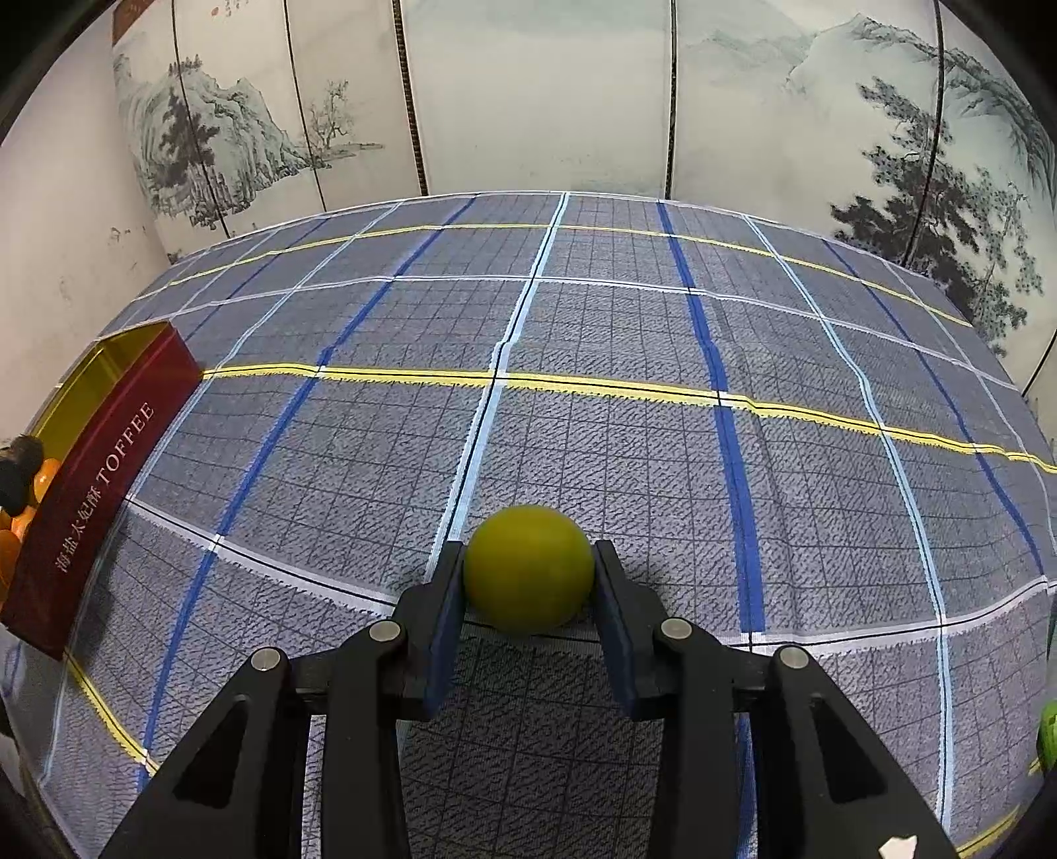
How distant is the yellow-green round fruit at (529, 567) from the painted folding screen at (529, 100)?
79.3cm.
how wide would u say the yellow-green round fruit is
3.4cm.
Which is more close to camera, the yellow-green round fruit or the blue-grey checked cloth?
The yellow-green round fruit.
